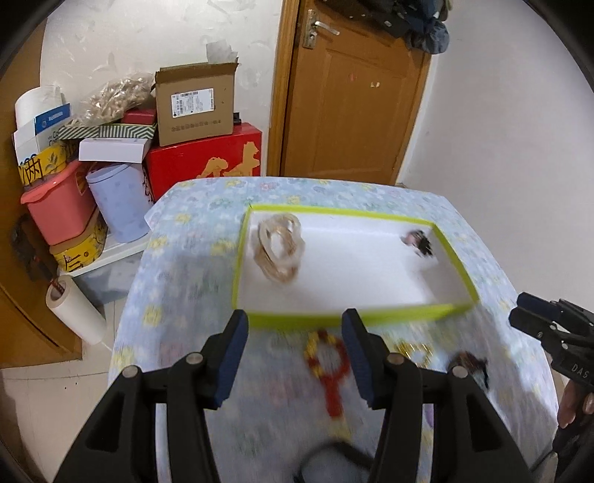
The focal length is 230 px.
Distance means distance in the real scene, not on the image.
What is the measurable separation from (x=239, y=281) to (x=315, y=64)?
2.977 ft

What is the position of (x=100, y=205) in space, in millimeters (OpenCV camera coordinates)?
(-580, -148, 490)

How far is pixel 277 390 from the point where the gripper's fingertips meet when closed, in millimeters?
81

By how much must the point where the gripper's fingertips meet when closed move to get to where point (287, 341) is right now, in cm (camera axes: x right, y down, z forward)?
(-0.5, 4.3, 6.3)

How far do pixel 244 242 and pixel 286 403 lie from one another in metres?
0.164

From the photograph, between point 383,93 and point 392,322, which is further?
point 383,93

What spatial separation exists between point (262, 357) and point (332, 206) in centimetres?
25.4

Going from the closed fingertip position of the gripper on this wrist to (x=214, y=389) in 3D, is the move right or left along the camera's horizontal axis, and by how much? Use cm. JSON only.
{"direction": "left", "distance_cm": 2.7}

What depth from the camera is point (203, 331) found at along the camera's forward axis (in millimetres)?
189

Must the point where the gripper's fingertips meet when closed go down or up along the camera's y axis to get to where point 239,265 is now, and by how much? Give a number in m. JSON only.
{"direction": "up", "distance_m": 0.025}

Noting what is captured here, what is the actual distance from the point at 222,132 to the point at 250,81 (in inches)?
10.53

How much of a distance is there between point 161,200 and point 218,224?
177mm

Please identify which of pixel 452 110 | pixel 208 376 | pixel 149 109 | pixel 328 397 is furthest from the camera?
pixel 452 110

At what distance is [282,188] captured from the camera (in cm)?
37.6

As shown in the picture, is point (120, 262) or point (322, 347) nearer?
point (322, 347)

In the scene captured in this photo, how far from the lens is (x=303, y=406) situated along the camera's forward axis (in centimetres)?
15.3

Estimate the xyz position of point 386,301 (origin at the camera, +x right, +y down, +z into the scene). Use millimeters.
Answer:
(101, 51, 232)

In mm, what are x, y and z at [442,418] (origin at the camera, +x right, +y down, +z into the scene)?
(50, 55, 49)

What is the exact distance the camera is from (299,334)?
0.199 m

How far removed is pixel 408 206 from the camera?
39.4 centimetres

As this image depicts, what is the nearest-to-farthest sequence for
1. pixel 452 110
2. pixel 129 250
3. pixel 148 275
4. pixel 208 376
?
1. pixel 208 376
2. pixel 148 275
3. pixel 129 250
4. pixel 452 110

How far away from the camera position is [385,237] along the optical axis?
0.311 metres

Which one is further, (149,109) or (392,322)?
(149,109)

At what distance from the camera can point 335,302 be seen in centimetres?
22.7

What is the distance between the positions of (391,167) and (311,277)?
52.94 inches

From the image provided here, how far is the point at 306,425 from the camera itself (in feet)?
0.464

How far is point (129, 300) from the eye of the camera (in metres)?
0.195
